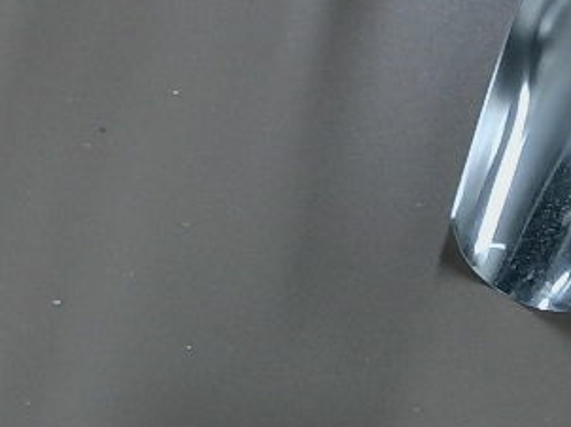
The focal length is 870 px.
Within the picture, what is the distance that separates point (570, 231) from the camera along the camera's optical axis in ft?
1.035

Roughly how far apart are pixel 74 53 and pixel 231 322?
130mm

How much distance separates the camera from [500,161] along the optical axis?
0.321 m

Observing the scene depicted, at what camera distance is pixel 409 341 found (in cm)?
33.5

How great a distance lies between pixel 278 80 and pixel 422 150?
2.59 inches

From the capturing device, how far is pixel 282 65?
364 millimetres

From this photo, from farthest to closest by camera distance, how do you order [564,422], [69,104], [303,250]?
[69,104] > [303,250] > [564,422]

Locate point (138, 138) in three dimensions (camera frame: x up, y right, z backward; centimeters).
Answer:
(3.0, -5.9, -36.5)

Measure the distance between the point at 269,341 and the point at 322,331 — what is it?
0.069 feet

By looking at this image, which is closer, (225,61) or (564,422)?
(564,422)

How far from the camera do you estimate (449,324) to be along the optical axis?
33.4cm

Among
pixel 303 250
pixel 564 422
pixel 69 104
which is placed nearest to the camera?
pixel 564 422

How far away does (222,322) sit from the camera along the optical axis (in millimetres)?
346

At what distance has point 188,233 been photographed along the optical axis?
35.5cm

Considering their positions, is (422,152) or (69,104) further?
(69,104)

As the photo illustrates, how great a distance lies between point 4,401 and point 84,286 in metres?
0.053

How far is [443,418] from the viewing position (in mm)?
328

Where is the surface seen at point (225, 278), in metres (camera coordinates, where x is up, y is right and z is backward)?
(-0.026, -0.023, -0.349)

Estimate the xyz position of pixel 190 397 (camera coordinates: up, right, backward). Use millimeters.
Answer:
(-72, -37, -342)

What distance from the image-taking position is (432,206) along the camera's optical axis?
1.130ft

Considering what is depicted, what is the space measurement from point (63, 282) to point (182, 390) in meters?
0.065

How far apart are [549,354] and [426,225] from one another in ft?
0.227
